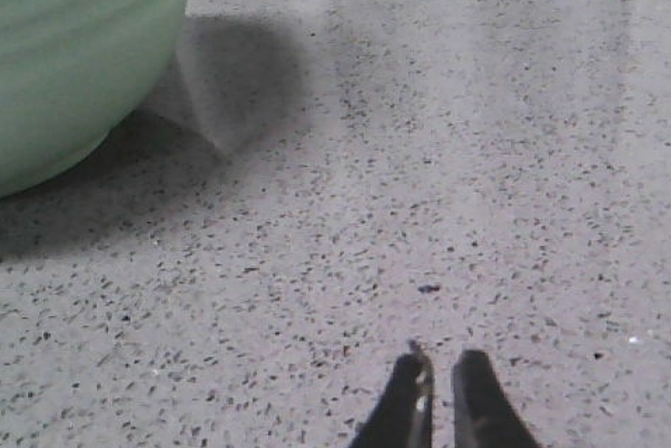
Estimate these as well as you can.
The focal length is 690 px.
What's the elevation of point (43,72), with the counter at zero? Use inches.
approx. 2.1 in
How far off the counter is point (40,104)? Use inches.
approx. 1.7 in
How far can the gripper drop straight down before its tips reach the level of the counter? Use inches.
approx. 1.4 in
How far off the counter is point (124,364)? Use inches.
approx. 0.0 in
